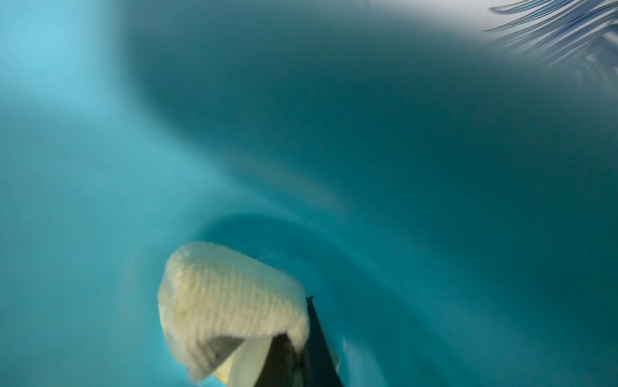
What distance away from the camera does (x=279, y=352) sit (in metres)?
0.065

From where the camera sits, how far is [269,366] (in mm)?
60

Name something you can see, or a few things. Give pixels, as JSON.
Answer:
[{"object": "soft pale tan-yellow cloth", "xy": [227, 294]}]

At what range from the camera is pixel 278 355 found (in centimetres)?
6.4

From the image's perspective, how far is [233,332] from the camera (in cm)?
7.4
